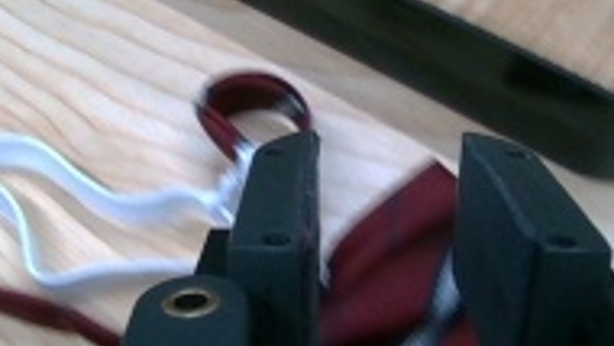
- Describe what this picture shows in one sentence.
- A black two-jaw gripper is positioned over dark red fabric and a white strap on a light wooden surface, with a dark red loop nearby and a dark edge running across the background.
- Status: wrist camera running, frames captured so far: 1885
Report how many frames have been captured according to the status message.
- 1885 frames
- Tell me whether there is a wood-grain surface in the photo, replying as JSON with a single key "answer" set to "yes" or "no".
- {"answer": "yes"}
- Give the 3D distance separating point (305,302) and the point @ (4,156). Roughly is fine. Write numbers in words.
- thirteen centimetres
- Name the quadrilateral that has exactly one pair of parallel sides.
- A trapezoid (or trapezium)
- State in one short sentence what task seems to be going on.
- The gripper seems to be handling or about to grasp a dark red piece of fabric.
